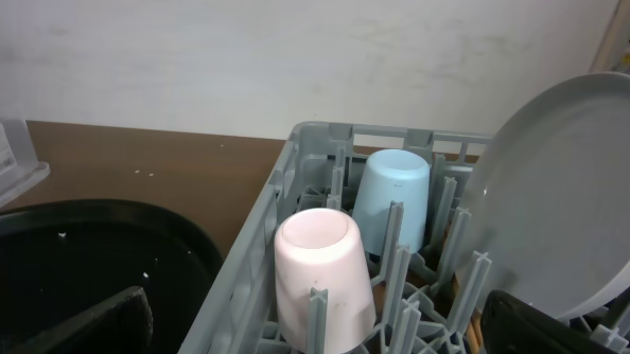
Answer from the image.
Could you estimate how far the grey plate at (567, 202) is from the camera? I need it in centimeters. Leave out the unit.
Answer: 24.4
please estimate depth for the blue cup at (395, 177)
I need it in centimeters. Leave out the unit.
Answer: 30.6
Depth of the spot at (531, 152) from the viewer? I need it in centimeters. Leave out the unit.
Answer: 29.3
Would you say the spot at (450, 21) is behind the pink cup at (322, 277), depth-wise, from the camera's view?
Answer: yep
